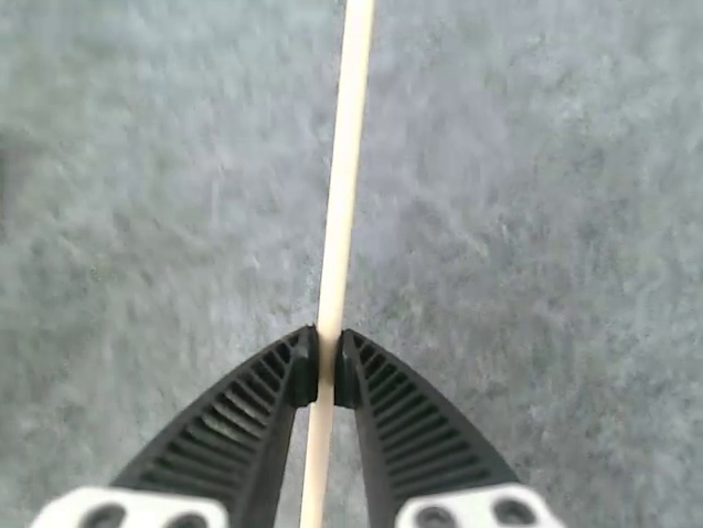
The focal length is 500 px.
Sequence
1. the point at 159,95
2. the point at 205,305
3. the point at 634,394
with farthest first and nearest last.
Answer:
the point at 159,95
the point at 205,305
the point at 634,394

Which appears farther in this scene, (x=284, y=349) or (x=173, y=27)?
(x=173, y=27)

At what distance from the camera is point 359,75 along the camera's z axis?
0.389ft

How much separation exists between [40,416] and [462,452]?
6.49 inches

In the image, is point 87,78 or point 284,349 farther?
point 87,78

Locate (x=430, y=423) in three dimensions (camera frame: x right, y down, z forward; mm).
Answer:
(15, 31, 95)

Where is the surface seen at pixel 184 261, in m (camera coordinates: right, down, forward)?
(-0.064, -0.001, 0.194)

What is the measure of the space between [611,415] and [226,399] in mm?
124

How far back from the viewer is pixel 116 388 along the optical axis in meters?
0.183

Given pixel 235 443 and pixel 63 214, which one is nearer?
pixel 235 443

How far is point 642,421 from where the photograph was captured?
0.156 m

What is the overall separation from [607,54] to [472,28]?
0.054 metres

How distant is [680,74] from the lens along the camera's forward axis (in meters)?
0.189

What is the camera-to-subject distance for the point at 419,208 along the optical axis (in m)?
0.187

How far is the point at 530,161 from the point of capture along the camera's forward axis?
0.186m

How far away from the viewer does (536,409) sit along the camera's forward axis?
16.1 centimetres

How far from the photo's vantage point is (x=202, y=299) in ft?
0.620

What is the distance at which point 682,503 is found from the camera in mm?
148

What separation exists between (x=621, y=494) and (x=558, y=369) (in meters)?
0.040

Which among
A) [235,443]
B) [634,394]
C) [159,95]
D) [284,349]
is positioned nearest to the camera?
[235,443]

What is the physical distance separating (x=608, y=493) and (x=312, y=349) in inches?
4.15

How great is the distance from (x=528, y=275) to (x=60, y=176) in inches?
7.59

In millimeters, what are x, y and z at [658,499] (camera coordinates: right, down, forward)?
(93, 72, 149)
